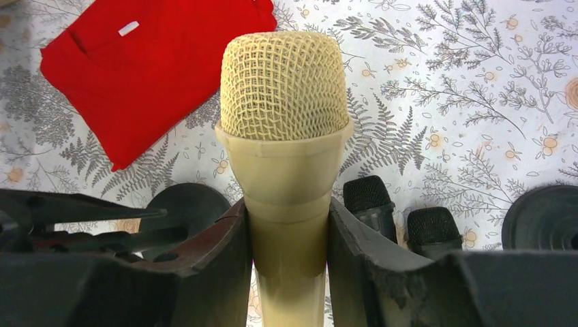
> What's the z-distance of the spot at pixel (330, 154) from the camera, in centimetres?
9.8 centimetres.
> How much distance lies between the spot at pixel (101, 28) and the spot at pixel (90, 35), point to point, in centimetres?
1.6 centimetres.
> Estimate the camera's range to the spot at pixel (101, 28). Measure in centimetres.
36.2 centimetres.
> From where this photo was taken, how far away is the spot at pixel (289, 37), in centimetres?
8.8 centimetres.
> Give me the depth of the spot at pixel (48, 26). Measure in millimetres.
395 millimetres.
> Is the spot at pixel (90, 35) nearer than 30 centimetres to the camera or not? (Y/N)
N.
